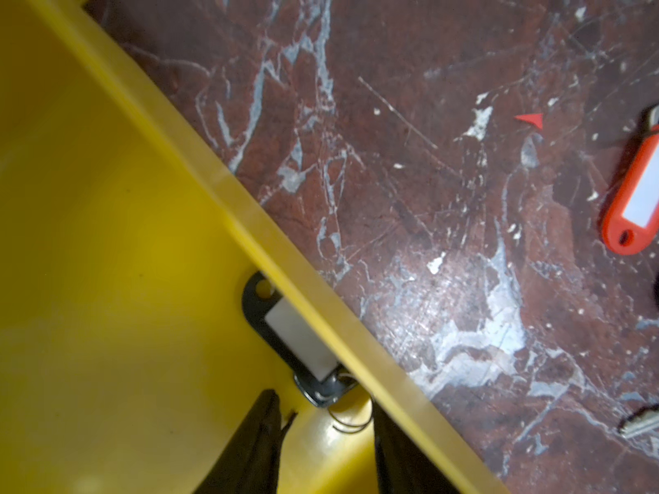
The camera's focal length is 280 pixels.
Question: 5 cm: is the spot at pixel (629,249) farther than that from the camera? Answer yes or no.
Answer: yes

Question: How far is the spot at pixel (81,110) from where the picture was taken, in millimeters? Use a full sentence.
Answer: From where the picture was taken, the spot at pixel (81,110) is about 81 mm away.

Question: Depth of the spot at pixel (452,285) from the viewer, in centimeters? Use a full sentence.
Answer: The spot at pixel (452,285) lies at roughly 10.5 cm from the camera.

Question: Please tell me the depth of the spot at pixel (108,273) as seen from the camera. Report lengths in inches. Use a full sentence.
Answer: From the lens, the spot at pixel (108,273) is about 3.4 in away.

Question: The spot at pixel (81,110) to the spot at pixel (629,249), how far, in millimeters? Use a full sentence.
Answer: The spot at pixel (81,110) and the spot at pixel (629,249) sit about 199 mm from each other.

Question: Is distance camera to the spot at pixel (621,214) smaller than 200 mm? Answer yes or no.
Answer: yes

